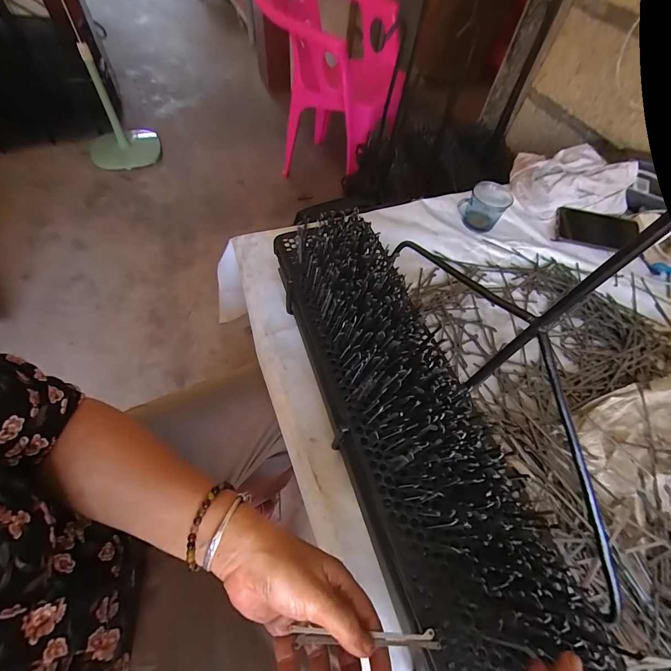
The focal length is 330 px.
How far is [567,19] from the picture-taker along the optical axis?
1.039 metres

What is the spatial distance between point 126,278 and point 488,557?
1446 millimetres

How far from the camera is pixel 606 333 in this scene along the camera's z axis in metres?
0.555

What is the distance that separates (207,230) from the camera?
1.441 m

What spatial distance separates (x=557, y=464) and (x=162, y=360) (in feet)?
3.711

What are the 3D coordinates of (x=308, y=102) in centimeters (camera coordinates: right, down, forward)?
(-12.1, -103.5, 148.0)

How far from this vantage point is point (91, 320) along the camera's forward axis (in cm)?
121.0

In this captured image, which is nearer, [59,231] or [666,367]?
[666,367]

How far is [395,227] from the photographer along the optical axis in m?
0.653

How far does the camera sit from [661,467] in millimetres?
423

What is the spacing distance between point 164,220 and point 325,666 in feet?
5.192

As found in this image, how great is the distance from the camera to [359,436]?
1.106 ft

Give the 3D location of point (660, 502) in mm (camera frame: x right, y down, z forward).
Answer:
(392, 202, 400)

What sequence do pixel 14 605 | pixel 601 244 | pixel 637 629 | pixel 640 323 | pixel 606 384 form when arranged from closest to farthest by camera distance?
1. pixel 14 605
2. pixel 637 629
3. pixel 606 384
4. pixel 640 323
5. pixel 601 244

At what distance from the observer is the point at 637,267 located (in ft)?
2.091

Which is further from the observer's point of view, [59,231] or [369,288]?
[59,231]

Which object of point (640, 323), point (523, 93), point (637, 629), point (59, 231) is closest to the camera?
point (637, 629)

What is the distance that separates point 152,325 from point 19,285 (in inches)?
22.61

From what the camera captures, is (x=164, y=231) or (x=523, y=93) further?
(x=164, y=231)

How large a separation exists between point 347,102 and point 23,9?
1.277m

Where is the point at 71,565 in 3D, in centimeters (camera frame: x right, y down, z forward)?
(-21.1, 18.4, 26.6)

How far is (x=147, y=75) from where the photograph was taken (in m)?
1.831

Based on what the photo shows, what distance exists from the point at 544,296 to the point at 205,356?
0.986 meters
